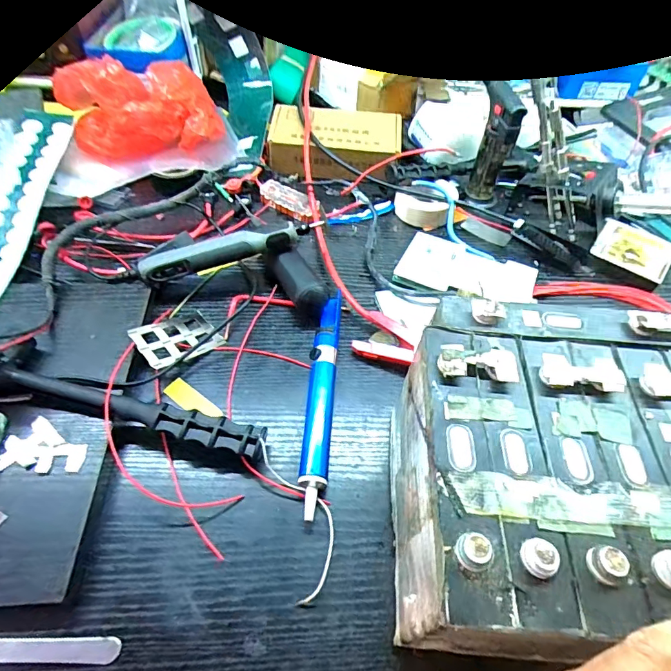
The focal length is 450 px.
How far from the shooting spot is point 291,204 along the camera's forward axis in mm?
474

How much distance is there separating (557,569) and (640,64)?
689 mm

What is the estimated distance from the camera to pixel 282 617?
0.834 feet

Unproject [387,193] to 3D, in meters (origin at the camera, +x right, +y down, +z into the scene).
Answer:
(0.058, -0.158, 0.499)

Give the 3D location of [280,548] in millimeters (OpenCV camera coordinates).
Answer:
(-34, 133, 280)

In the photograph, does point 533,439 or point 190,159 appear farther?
point 190,159

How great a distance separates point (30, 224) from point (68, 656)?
0.357m

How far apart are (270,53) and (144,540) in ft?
1.897

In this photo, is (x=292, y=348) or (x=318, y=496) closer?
(x=318, y=496)

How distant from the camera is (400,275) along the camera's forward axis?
1.350ft

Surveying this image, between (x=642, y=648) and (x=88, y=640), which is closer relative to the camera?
(x=642, y=648)

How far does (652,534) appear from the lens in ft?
0.650

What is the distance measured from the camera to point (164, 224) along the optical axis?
47.7cm

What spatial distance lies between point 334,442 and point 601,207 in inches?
13.39

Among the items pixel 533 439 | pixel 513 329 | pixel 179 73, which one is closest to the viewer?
pixel 533 439

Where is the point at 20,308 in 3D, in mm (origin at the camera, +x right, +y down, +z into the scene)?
(-271, -24, 386)

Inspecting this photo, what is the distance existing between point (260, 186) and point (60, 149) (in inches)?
8.30

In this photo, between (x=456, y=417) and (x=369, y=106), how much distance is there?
0.467m

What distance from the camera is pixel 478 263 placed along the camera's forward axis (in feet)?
1.382

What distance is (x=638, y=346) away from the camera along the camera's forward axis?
267mm

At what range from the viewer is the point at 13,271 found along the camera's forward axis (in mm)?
390

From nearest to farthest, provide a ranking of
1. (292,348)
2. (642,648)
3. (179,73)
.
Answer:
1. (642,648)
2. (292,348)
3. (179,73)

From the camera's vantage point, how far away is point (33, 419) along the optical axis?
0.310 m
